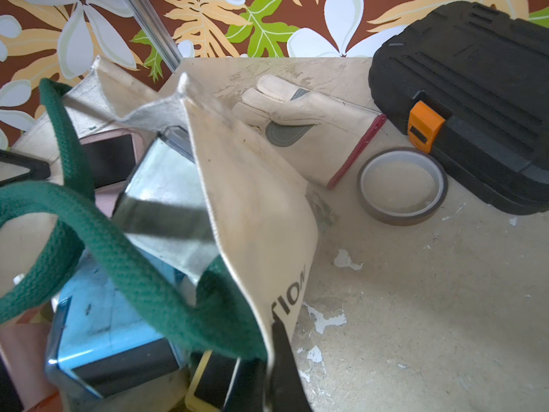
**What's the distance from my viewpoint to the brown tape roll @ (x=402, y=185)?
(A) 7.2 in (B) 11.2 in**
(B) 11.2 in

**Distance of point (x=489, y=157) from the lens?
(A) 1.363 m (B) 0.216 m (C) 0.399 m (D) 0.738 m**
(B) 0.216 m

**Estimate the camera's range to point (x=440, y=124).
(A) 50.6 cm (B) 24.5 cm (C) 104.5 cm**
(B) 24.5 cm

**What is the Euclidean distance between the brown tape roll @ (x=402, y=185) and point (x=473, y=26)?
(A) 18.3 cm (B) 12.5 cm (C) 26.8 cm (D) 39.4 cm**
(A) 18.3 cm

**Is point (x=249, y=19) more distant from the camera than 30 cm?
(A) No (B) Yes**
(B) Yes

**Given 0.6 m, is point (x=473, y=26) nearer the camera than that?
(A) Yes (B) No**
(A) Yes

